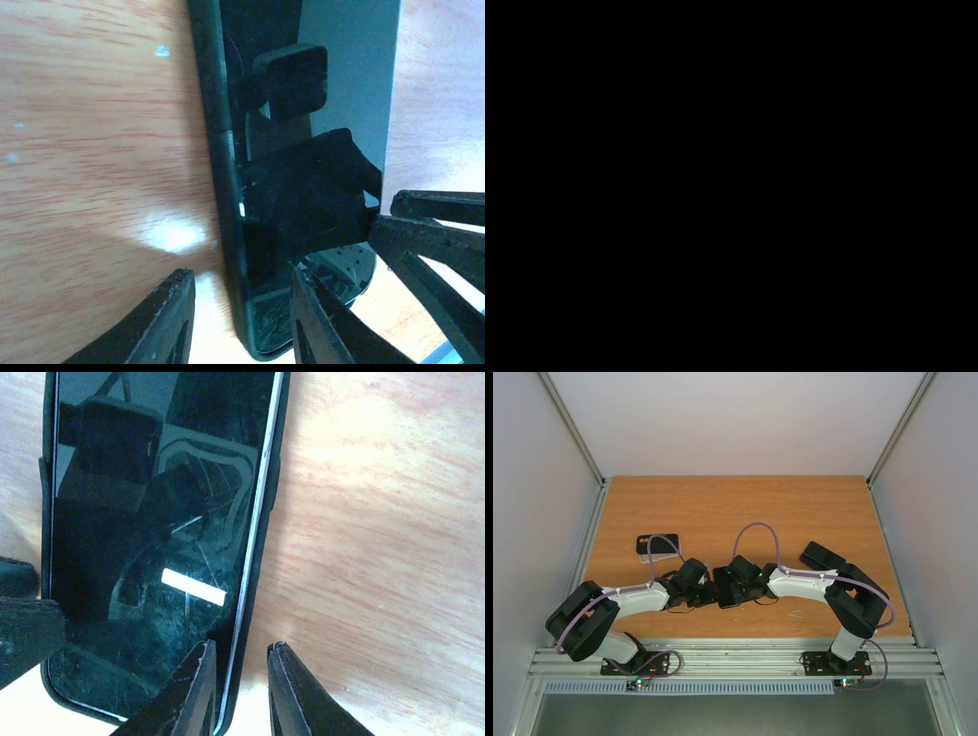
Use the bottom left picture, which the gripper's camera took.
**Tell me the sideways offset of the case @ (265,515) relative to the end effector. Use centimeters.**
0.7cm to the right

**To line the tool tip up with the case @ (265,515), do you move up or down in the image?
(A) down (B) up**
B

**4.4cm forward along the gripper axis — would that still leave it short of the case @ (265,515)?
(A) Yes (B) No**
B

